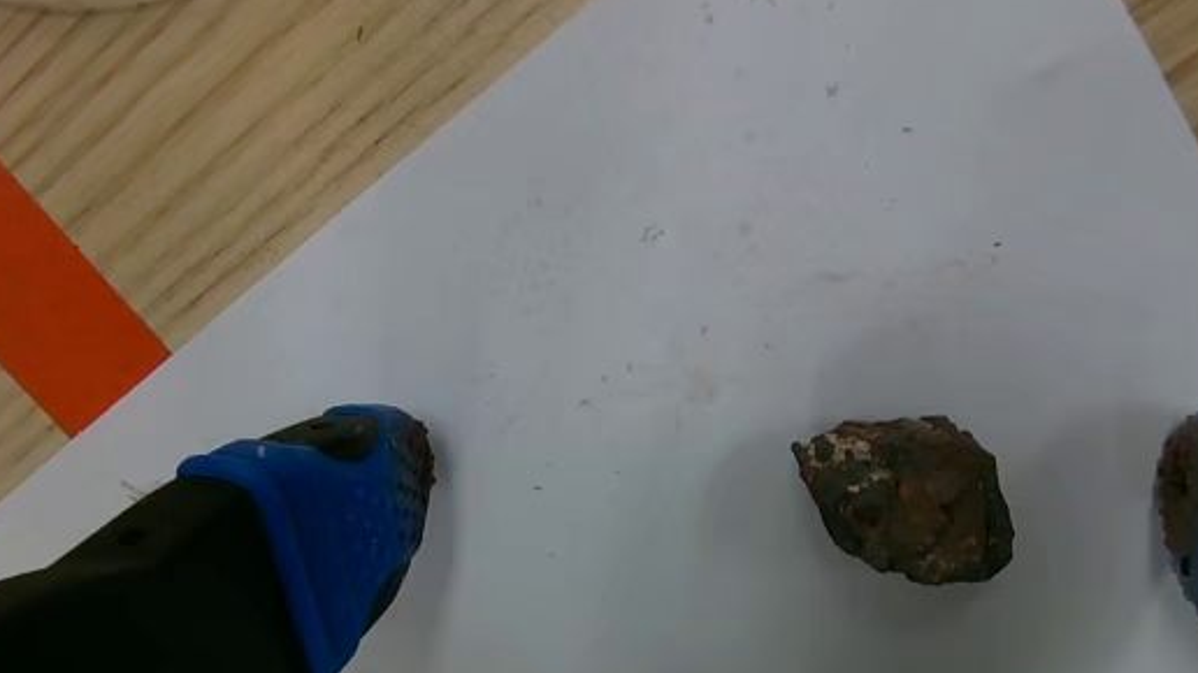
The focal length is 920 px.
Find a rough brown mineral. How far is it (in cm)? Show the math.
Position in the image: (906, 490)
Opposite edges: (820, 509), (1001, 495)
Size in pixels = √((1001 - 820)² + (509 - 495)²) = 182 px
Real size ≈ 2.0 cm
Depth = focal length · real size / size in pixels = 920 · 2.0 / 182 = 10.1 cm
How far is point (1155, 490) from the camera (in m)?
0.117
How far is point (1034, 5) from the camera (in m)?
0.100
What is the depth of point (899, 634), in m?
0.124
